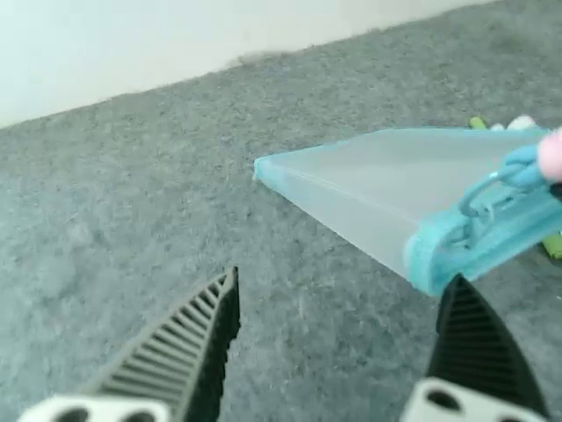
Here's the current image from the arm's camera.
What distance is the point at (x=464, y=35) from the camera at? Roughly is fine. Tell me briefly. Depth: 16 inches.
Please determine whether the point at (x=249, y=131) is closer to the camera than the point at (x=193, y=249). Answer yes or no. no
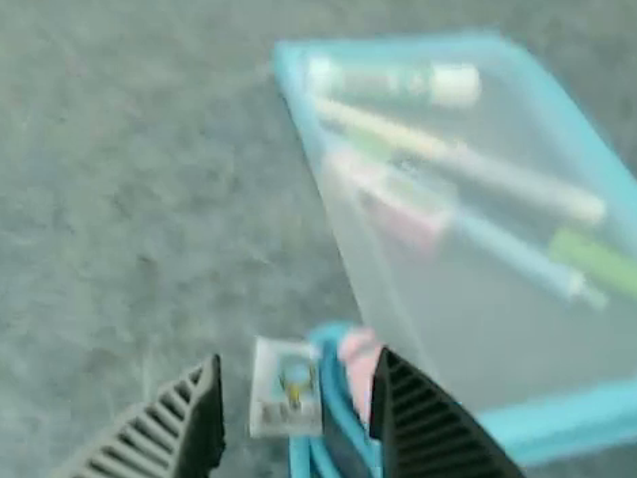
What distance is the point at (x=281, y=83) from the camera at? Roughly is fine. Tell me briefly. Depth: 11 inches.
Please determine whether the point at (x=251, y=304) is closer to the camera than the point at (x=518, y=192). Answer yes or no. yes
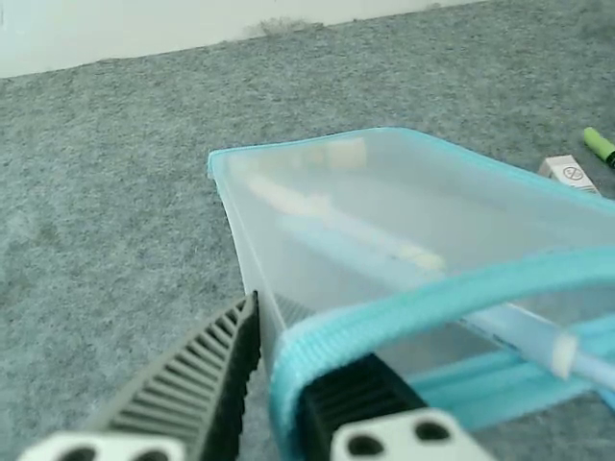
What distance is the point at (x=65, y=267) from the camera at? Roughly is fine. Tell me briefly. Depth: 9 inches.
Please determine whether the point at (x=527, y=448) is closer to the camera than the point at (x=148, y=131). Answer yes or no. yes
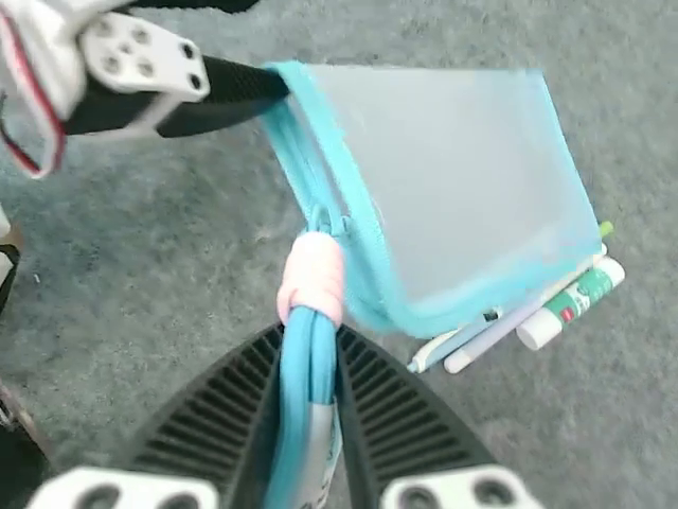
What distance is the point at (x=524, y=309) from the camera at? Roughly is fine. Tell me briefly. Depth: 13 inches.
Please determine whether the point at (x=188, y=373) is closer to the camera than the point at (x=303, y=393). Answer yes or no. no
